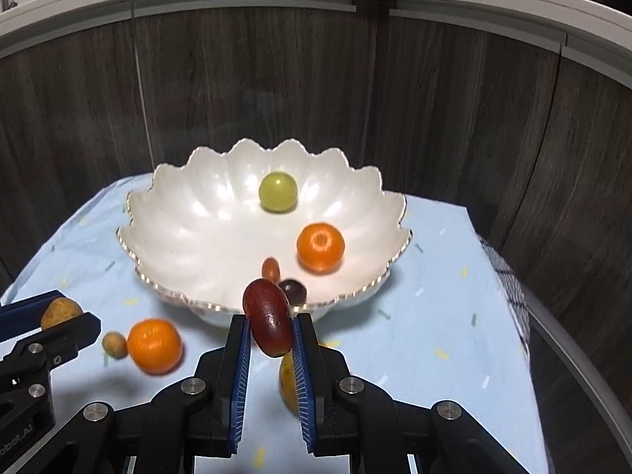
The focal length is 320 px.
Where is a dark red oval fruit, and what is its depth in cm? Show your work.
Pixel: (263, 299)
Edges: (257, 279), (281, 356)
Size in the image = √((281 − 257)² + (356 − 279)²) = 81 px
Real size ≈ 3.2 cm
Depth = focal length × real size / size in the image = 320 × 3.2 / 81 = 12.6 cm
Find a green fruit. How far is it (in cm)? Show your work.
Pixel: (278, 188)
Edges: (278, 171), (278, 212)
Size in the image = 212 − 171 = 41 px
Real size ≈ 4.8 cm
Depth = focal length × real size / size in the image = 320 × 4.8 / 41 = 37.5 cm
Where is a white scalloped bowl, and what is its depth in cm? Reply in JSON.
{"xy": [199, 235], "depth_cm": 35.9}
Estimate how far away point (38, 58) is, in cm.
35.1
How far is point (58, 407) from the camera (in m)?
0.195
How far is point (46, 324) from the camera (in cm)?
13.6
